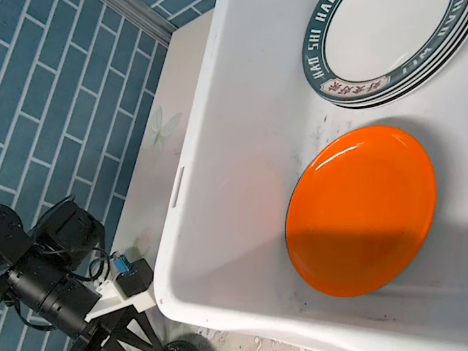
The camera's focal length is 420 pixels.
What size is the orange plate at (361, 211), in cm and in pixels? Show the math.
Actual size ≈ 15.1 cm
Edge pixels: (321, 291), (402, 130)
Size in the image = sqrt((402 - 321)^2 + (291 - 130)^2) = 180 px
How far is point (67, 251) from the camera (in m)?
0.499
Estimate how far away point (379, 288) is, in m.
0.341
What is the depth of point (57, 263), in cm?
48.7
